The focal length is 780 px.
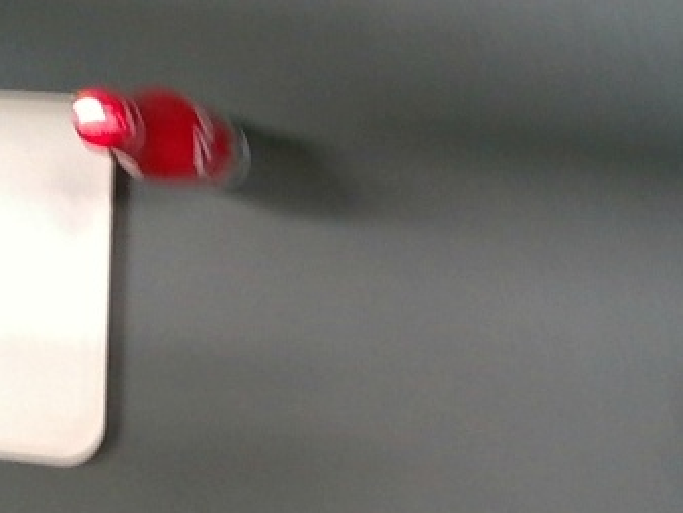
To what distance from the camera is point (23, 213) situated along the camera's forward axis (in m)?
0.58

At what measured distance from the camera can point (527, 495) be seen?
55.4cm

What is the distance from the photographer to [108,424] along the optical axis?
58.5 centimetres

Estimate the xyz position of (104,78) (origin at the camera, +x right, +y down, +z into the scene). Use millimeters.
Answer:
(-169, -127, 571)

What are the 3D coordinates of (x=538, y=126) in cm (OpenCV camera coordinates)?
(13.4, -8.8, 54.1)

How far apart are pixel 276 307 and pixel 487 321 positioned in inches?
5.95

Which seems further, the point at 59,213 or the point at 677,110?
the point at 59,213

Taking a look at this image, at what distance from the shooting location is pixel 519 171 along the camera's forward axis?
0.54 metres

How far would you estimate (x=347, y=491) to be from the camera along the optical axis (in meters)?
0.57

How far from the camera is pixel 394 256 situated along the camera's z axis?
55.5 centimetres

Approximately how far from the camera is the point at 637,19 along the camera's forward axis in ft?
1.75

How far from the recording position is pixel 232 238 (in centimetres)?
56.7

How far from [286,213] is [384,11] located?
15.3 centimetres

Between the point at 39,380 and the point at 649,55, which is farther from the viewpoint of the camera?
the point at 39,380

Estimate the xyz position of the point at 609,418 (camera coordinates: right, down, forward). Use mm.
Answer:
(190, 116, 546)

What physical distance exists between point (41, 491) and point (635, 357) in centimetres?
45.6

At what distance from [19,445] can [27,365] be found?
63mm

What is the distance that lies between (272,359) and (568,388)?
21.3 cm

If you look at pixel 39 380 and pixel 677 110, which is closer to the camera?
pixel 677 110

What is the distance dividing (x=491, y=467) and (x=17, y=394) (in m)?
0.36

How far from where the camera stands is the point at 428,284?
0.55 m
